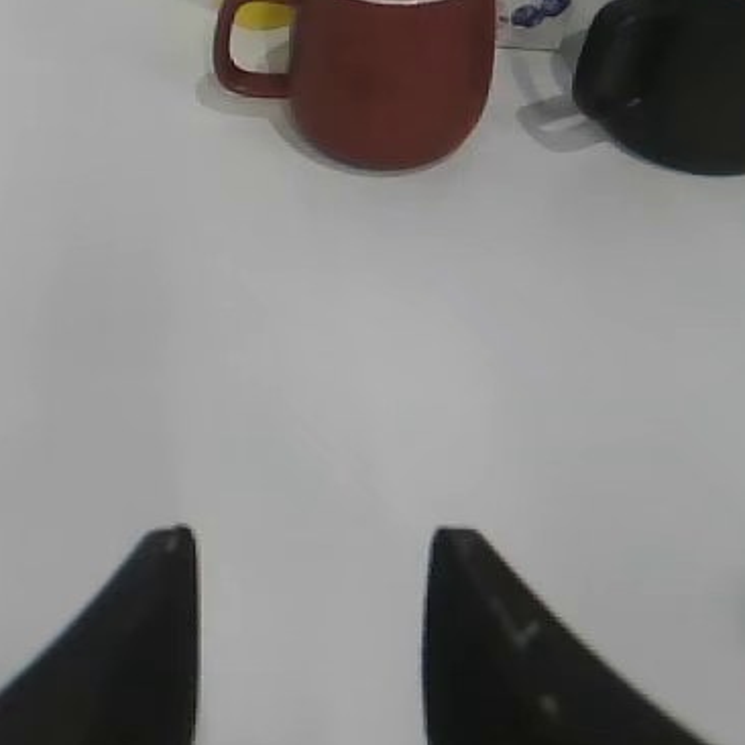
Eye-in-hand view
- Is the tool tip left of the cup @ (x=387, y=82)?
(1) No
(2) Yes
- 2
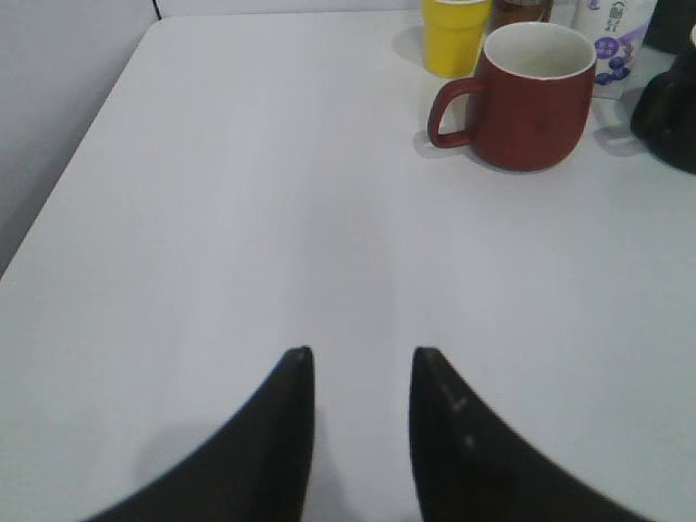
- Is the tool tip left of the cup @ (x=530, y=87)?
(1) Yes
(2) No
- 1
